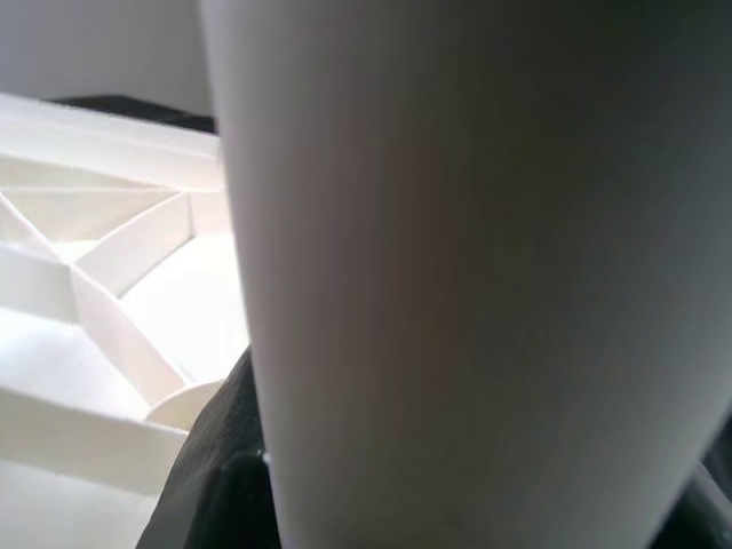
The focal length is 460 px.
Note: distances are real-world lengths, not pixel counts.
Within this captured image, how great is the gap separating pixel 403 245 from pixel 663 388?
0.130 feet

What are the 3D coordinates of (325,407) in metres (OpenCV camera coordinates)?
(-0.006, 0.019, 0.065)

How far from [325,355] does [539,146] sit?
37 millimetres

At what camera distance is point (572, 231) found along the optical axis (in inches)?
2.03

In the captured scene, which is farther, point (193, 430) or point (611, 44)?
point (193, 430)

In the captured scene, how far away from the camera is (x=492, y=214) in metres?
0.052

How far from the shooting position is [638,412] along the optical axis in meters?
0.061

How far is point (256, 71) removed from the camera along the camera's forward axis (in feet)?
0.182

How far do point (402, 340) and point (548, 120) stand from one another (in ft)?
0.099

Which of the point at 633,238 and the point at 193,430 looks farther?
the point at 193,430

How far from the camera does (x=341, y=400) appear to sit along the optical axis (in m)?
0.064

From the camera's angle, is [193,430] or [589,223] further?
[193,430]

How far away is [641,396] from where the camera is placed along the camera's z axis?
0.198 ft

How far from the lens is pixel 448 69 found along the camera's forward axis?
0.158 feet

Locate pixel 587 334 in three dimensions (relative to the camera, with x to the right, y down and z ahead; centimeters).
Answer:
(2.7, 0.8, 5.6)

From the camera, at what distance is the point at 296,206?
0.059m

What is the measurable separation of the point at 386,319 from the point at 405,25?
0.109ft

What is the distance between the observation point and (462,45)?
47 millimetres

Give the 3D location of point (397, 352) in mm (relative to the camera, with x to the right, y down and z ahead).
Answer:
(4, 11, 59)

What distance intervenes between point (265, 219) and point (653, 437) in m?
0.061
